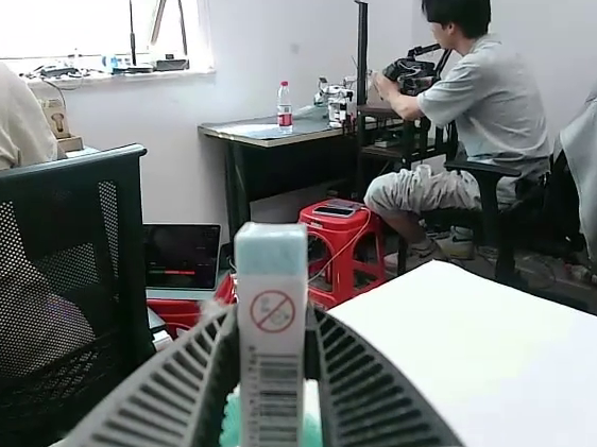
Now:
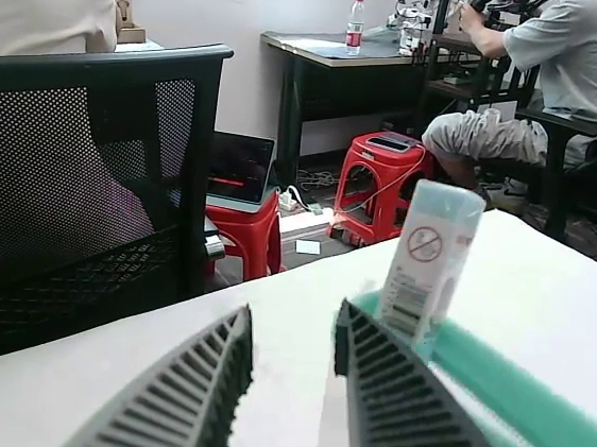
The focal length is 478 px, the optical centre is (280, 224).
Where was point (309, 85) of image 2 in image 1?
[250, 167]
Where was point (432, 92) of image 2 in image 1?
[367, 157]
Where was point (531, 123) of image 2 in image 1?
[460, 173]
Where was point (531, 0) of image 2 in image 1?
[436, 66]
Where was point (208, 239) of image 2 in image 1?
[156, 335]
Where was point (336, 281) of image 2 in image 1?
hidden
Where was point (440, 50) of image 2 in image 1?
[366, 118]
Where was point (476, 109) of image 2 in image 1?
[409, 167]
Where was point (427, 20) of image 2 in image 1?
[349, 94]
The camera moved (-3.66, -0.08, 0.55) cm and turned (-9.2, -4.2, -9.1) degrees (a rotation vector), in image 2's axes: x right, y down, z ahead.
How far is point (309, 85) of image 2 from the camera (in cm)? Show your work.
In image 1: (250, 167)
Lens distortion: small
Without the rotation = (250, 167) rotated by (9.2, 4.2, 9.1) degrees = (301, 86)
Shift in x = 301 - 309 = -8 px, too small to triangulate
Depth ≈ 228.2 cm
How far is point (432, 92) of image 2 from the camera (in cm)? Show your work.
In image 1: (367, 157)
Lens distortion: small
Without the rotation = (367, 157) rotated by (9.2, 4.2, 9.1) degrees = (424, 93)
Shift in x = 424 - 432 = -8 px, too small to triangulate
Depth ≈ 219.0 cm
